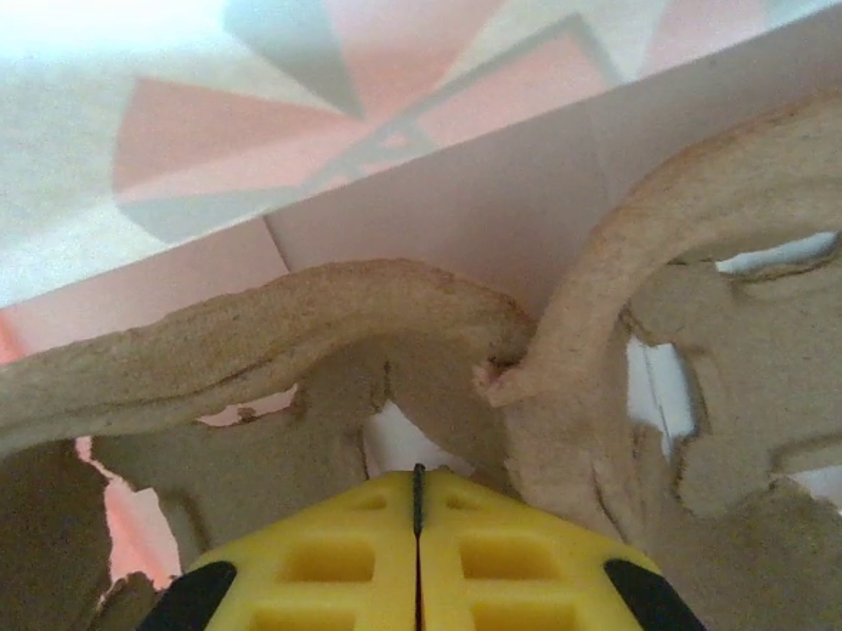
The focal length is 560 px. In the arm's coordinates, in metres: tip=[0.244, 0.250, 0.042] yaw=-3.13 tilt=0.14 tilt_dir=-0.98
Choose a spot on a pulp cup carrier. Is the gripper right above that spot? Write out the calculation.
Pulp cup carrier: pixel (387, 315)
Spot straight below the gripper: (423, 438)
Offset right in the image ~ -0.004 m
Offset up in the image ~ 0.033 m
Image right, in the arm's axes = (cos(yaw), sin(yaw)) = (cos(-3.13), sin(-3.13)) = (-1.000, -0.012)
Image up, in the arm's axes = (-sin(yaw), cos(yaw)) = (0.012, -1.000)
Move = offset right * image right + offset up * image up = -0.004 * (-1.000, -0.012) + 0.033 * (0.012, -1.000) = (0.004, -0.033) m
Goal = tip + move = (0.244, 0.250) + (0.004, -0.033) = (0.248, 0.217) m
Length of the move = sqrt(0.004**2 + (-0.033)**2) = 0.033 m
Lined up (within 0.02 m)? 0.033 >= 0.02, so no
